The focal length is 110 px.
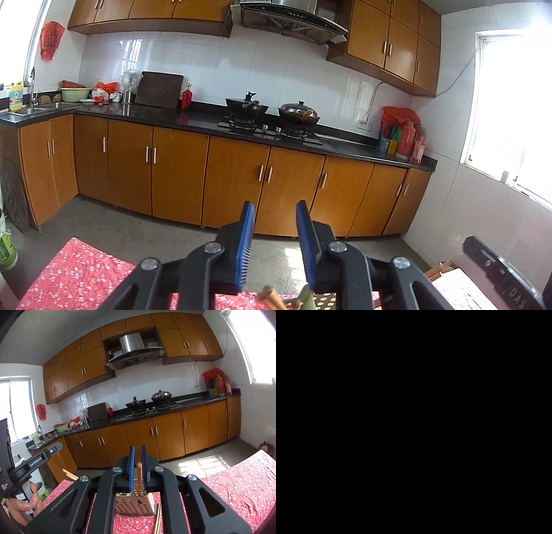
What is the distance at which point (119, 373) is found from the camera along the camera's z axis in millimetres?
1786

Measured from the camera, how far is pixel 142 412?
1493 mm

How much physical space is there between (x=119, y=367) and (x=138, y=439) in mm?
1250

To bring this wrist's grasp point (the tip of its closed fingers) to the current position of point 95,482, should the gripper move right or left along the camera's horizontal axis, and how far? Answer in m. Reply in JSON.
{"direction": "left", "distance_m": 0.034}

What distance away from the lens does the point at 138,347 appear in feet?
4.47

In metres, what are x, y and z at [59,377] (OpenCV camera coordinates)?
(-1.512, -0.865, 1.526)

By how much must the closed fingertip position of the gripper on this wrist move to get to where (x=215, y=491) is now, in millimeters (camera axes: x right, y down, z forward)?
(286, 220, 117)

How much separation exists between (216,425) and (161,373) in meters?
1.25

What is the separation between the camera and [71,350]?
1.38m

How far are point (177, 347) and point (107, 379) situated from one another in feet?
4.39

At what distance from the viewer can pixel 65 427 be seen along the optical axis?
189.7 centimetres

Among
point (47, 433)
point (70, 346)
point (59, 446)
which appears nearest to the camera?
point (59, 446)

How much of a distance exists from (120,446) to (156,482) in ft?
4.79

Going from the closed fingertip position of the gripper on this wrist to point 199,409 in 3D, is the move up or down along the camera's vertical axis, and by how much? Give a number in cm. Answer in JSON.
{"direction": "up", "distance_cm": 20.2}

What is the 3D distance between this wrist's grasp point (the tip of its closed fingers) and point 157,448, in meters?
1.37

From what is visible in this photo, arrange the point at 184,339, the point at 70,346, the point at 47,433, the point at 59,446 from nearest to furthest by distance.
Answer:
the point at 59,446, the point at 184,339, the point at 70,346, the point at 47,433

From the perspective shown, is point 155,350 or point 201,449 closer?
point 155,350

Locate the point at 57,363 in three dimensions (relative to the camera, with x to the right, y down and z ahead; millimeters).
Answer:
(-1617, -1176, 1460)

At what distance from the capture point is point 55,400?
173.9 cm

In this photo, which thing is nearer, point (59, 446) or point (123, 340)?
point (59, 446)

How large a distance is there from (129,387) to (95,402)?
71.8 cm

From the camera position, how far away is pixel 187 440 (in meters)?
1.36

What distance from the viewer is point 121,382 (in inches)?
71.59

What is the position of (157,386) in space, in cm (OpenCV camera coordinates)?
(35.0, -62.9, 176.6)

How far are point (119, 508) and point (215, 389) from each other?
2010 millimetres

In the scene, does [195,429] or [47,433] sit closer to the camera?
[195,429]

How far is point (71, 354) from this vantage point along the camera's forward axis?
139.9cm
